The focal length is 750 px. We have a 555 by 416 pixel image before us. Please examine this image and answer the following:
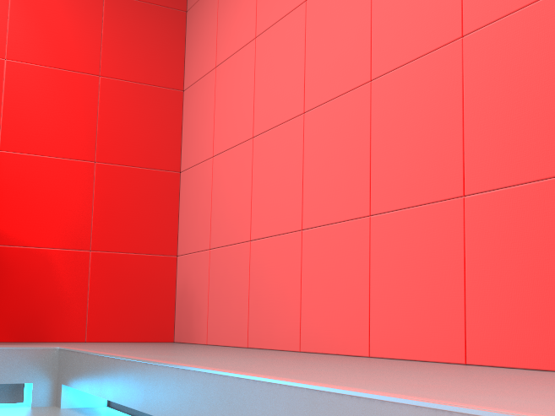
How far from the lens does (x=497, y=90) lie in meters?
2.14

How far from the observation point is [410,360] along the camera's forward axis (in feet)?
7.81

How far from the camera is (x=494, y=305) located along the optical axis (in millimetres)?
2064

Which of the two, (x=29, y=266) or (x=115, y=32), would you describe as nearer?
(x=29, y=266)

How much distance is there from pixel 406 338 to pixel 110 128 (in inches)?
99.3

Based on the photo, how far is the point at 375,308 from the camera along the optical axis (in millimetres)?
2579

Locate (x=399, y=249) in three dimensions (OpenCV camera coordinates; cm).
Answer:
(41, 14, 248)

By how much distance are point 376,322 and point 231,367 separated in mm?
807

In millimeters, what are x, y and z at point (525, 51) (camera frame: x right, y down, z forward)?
(688, -435, 2051)

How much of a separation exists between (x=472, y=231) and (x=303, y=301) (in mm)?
1028

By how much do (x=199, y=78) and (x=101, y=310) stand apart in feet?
4.66

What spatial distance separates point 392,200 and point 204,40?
7.10 feet

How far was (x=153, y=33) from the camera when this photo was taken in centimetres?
453

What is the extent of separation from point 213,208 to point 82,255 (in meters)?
0.79

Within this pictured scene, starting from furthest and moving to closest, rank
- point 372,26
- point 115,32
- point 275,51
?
point 115,32, point 275,51, point 372,26

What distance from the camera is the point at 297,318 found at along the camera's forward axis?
3067 mm

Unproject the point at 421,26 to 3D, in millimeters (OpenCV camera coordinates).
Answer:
(480, -606, 2496)

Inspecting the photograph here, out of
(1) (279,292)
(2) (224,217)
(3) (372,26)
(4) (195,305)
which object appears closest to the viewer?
(3) (372,26)

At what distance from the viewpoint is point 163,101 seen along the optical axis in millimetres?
4509

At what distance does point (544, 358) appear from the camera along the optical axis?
1.88 metres

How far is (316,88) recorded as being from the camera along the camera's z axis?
122 inches

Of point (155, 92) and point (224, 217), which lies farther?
point (155, 92)
